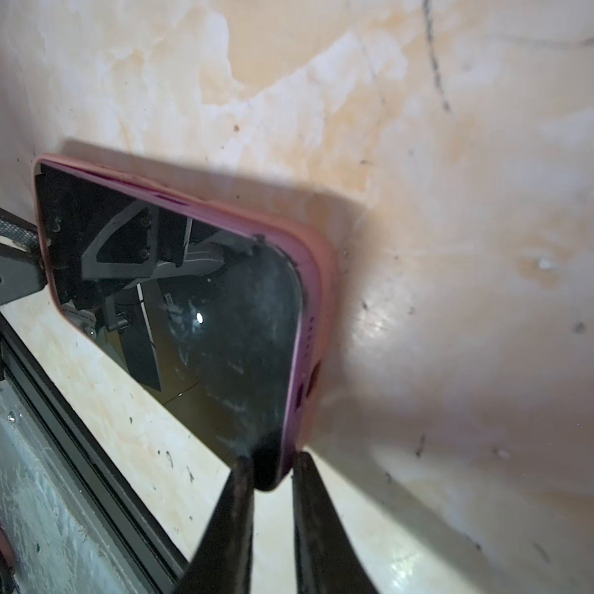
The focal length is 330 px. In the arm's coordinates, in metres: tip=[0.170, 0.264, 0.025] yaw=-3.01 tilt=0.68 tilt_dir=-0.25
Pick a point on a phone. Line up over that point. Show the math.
Phone: pixel (196, 285)
Spot straight below the gripper: (265, 472)
Gap right in the image ≈ -0.025 m
Gap up in the image ≈ 0.048 m
Image right, in the arm's axes = (cos(yaw), sin(yaw)) = (cos(-3.01), sin(-3.01)) = (-0.991, -0.131)
Image up, in the arm's axes = (-sin(yaw), cos(yaw)) = (0.131, -0.991)
Move = gap right × image right + gap up × image up = -0.025 × (-0.991, -0.131) + 0.048 × (0.131, -0.991) = (0.031, -0.044) m
Target = tip + move = (0.170, 0.264) + (0.031, -0.044) = (0.201, 0.220) m
Length of the move = √(0.031² + (-0.044)²) = 0.054 m
Lined up before moving (within 0.02 m)? 0.054 ≥ 0.02, so no
